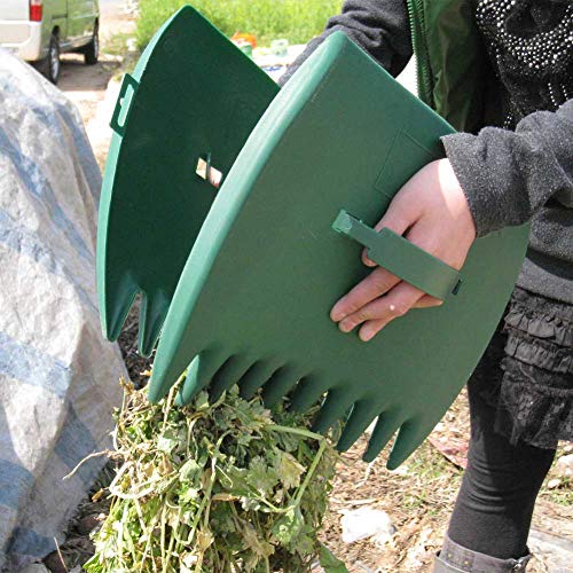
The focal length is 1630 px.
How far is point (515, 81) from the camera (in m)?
1.869
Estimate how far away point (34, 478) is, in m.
2.570
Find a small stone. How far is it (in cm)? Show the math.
Location: (366, 525)
Endpoints: (340, 524), (394, 527)
Size in pixels = √((394 − 340)² + (527 − 524)²) = 54 px
Real size ≈ 9.3 cm
Depth = focal length × real size / size in pixels = 1630 × 9.3 / 54 = 280.7 cm
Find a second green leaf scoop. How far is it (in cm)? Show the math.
Location: (315, 263)
Endpoints: (332, 36), (339, 445)
Size in pixels = √((339 − 332)² + (445 − 36)²) = 409 px
Real size ≈ 38.4 cm
Depth = focal length × real size / size in pixels = 1630 × 38.4 / 409 = 153.0 cm
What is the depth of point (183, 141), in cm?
175.6
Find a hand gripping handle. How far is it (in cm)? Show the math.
Location: (401, 257)
Endpoints: (336, 218), (457, 291)
Size in pixels = √((457 − 336)² + (291 − 218)²) = 141 px
Real size ≈ 13.3 cm
Depth = focal length × real size / size in pixels = 1630 × 13.3 / 141 = 153.8 cm
